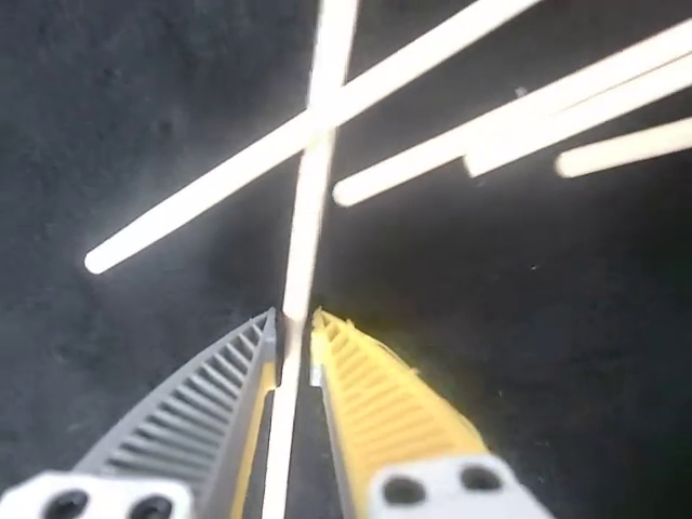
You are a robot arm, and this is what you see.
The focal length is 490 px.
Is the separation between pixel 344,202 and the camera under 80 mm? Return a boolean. false
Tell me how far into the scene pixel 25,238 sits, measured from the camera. ~122 mm
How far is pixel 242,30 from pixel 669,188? ~97 mm
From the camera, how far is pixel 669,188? ~106 mm
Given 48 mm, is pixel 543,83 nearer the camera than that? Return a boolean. false
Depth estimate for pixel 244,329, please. ~116 mm
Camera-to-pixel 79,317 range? ~128 mm
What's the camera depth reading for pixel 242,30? ~103 mm
